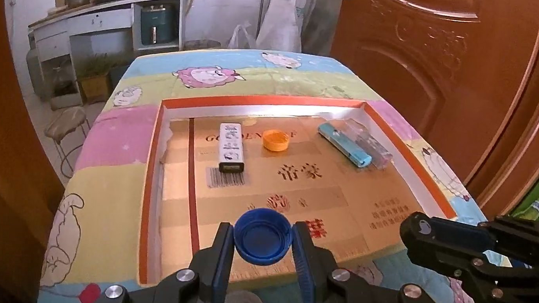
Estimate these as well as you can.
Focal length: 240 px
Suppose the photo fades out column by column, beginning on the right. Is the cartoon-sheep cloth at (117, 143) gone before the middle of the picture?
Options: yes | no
no
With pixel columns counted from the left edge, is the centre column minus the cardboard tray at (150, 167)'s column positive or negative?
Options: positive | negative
positive
